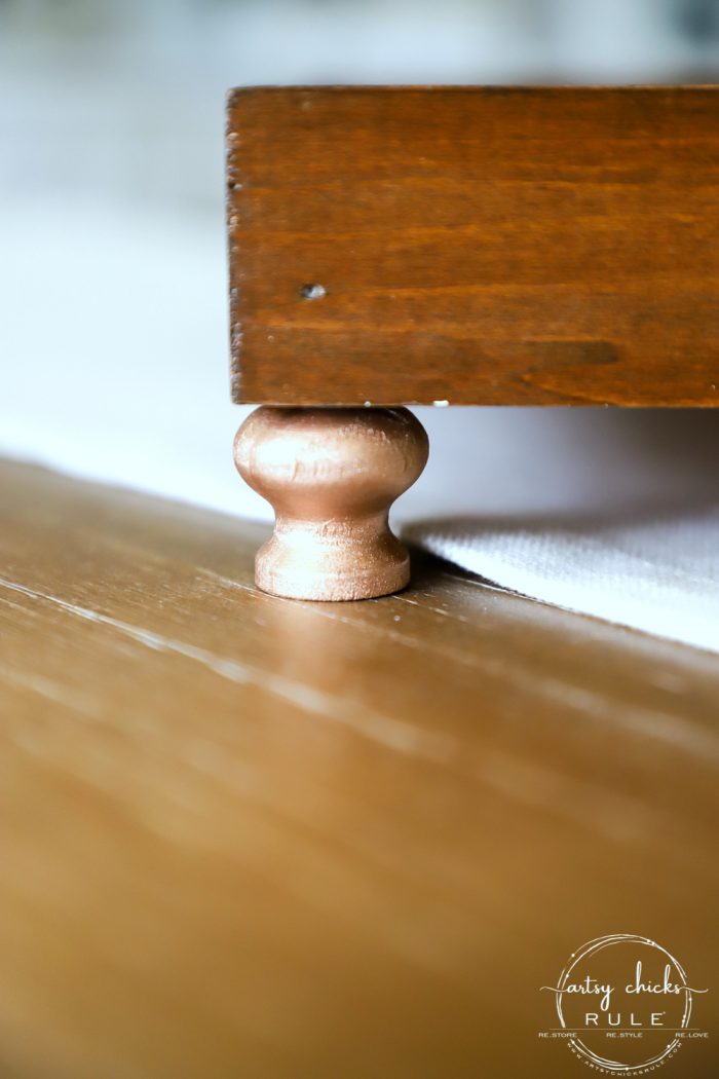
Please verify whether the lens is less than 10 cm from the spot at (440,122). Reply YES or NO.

NO

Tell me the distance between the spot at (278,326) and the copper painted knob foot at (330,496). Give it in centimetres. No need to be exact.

~3 cm

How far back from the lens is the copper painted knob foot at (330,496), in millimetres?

~295 mm

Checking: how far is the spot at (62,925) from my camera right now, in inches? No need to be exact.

~8 in

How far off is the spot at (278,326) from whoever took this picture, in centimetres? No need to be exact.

~28 cm

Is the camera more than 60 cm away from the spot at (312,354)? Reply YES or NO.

NO

